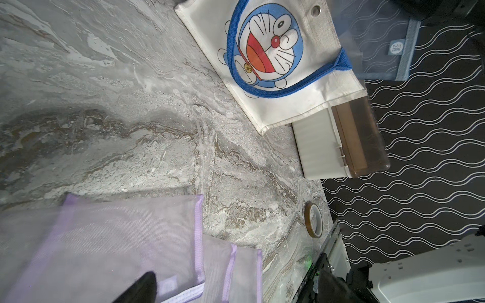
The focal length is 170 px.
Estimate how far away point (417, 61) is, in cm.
50.2
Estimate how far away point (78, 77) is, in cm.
18.5
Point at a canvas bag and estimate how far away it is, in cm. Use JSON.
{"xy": [288, 65], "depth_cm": 28.4}
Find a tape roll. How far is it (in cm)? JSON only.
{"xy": [314, 221], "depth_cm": 50.7}
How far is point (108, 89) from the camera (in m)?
0.204
